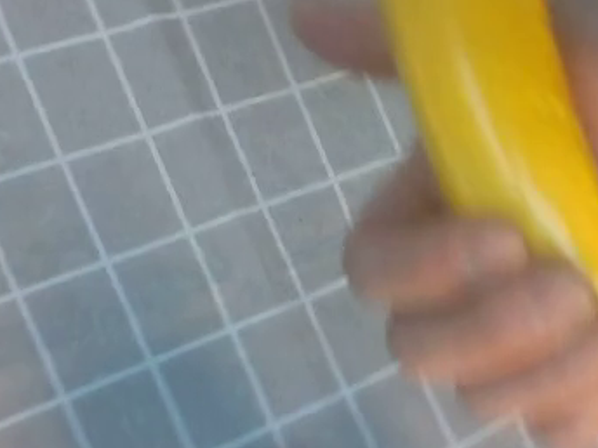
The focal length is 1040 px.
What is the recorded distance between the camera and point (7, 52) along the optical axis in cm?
52.0

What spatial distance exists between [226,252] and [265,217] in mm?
31

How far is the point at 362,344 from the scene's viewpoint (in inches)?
21.04

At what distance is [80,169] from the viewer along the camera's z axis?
1.688 feet

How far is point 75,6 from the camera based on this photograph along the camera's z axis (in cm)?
54.2

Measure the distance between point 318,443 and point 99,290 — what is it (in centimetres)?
12.8

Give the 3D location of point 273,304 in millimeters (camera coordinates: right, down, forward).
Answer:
(-13, 41, 527)

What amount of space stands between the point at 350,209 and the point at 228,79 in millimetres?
94

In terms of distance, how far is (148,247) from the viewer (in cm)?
51.3

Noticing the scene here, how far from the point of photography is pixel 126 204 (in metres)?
0.521

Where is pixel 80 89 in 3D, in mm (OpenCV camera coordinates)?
(-106, -66, 531)

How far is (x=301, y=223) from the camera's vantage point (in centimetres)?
55.3

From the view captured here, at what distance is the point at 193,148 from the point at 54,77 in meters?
0.074

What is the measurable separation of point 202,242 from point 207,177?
36mm

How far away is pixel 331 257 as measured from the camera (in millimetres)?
549

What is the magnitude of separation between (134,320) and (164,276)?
0.087 feet

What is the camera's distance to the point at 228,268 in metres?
0.526

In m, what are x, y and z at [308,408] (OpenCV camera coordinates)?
(0.004, 0.091, 0.513)

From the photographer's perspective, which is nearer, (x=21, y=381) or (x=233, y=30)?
(x=21, y=381)

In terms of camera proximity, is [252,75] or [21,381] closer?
[21,381]
